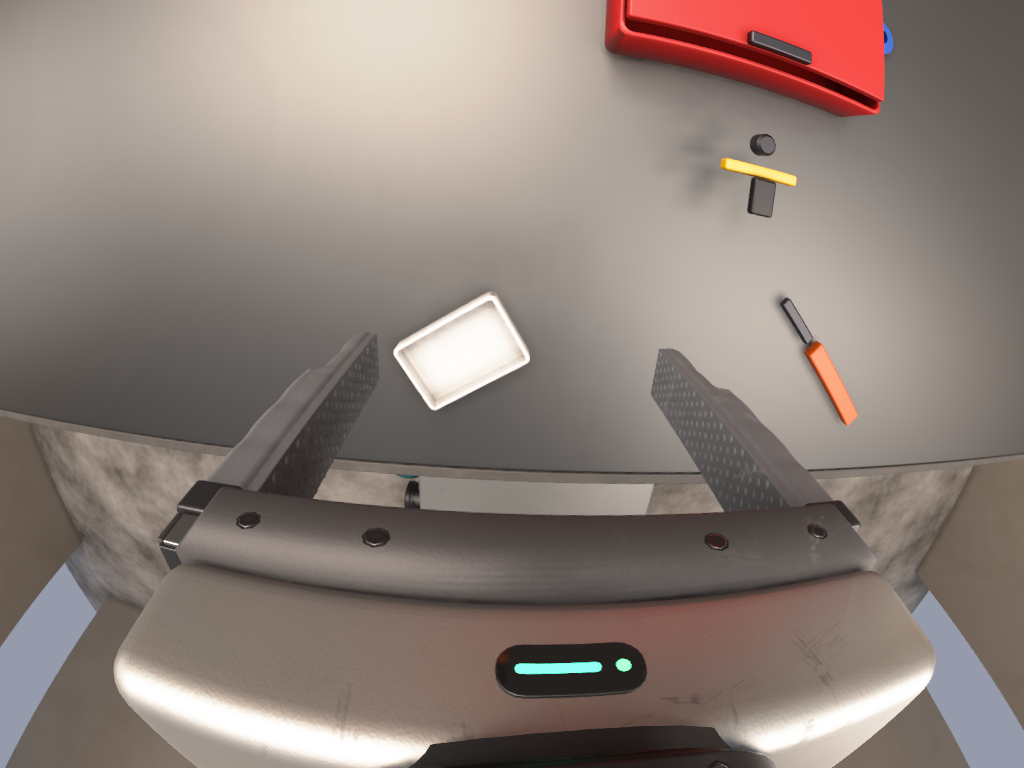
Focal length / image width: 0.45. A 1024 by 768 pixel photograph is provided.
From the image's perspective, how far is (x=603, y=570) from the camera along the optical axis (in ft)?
0.219

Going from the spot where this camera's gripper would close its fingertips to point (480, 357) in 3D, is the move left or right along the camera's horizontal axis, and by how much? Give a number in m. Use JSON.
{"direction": "left", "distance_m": 0.028}

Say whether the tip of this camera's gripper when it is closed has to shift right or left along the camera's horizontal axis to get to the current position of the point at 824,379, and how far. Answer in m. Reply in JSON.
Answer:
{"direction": "right", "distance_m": 0.292}

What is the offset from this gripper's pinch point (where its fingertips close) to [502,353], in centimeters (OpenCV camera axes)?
(-1.0, -1.5, 15.1)

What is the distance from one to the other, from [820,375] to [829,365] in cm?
1.3

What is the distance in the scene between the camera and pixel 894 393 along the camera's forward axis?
1.266 ft

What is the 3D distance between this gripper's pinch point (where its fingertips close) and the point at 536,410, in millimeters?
181

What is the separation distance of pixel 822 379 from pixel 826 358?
0.022 m

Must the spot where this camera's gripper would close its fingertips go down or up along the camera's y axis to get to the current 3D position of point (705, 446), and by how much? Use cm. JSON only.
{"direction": "down", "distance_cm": 3.1}

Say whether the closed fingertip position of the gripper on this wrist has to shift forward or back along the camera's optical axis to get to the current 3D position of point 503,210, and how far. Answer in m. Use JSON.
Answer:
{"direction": "forward", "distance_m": 0.110}

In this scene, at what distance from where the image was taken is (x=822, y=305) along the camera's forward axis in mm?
347

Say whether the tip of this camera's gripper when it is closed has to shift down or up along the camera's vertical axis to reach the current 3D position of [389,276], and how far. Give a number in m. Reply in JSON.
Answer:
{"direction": "up", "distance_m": 0.073}

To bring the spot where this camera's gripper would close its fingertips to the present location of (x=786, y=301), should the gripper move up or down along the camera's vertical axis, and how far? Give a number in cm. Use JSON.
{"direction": "up", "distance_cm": 6.1}

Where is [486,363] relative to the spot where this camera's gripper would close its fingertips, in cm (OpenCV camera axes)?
(-2.3, -0.7, 15.5)

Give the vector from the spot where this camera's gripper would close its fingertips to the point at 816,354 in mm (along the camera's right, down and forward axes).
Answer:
(274, -18, 146)

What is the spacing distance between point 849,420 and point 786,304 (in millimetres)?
163

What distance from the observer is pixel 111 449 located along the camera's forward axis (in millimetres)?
1322

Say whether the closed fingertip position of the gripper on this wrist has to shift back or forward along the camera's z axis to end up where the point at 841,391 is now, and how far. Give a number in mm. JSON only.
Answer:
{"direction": "forward", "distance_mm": 162}

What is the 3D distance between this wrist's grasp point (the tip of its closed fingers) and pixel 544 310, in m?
0.151

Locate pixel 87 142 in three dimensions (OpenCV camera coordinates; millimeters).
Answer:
(-411, -234, 263)
